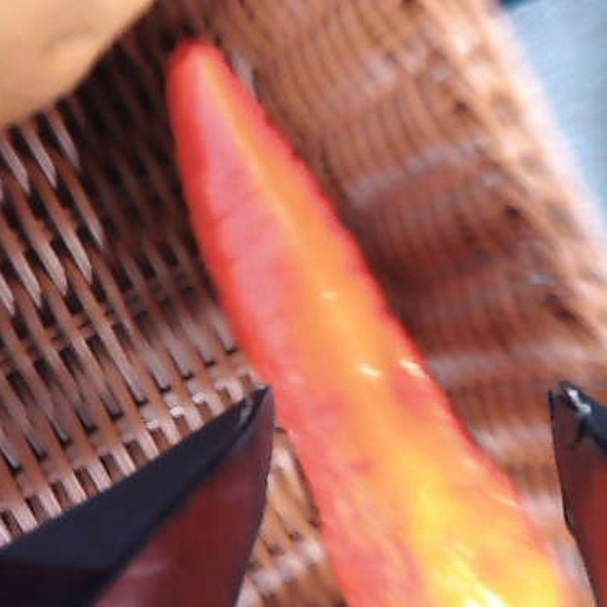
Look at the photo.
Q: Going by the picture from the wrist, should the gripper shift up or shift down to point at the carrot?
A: Down.
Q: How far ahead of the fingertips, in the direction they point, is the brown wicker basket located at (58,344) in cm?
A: 3.2 centimetres.
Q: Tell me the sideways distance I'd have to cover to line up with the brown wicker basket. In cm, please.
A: Left by 7.8 centimetres.
